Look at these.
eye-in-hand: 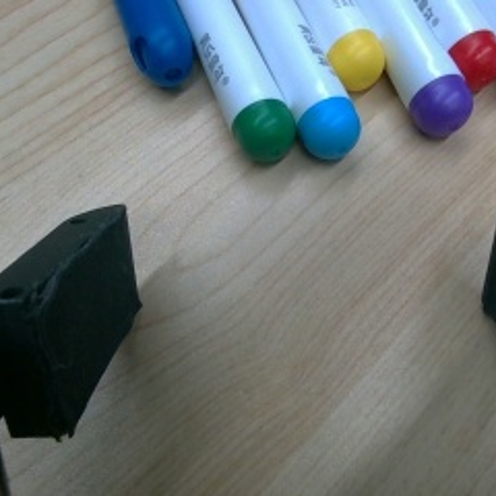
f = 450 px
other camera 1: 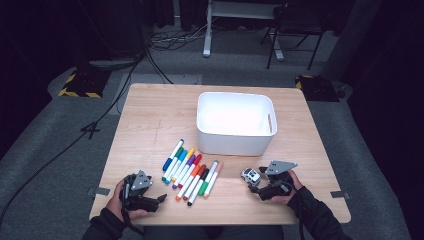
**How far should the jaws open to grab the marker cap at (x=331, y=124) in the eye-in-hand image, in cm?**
Roughly 1.4 cm.

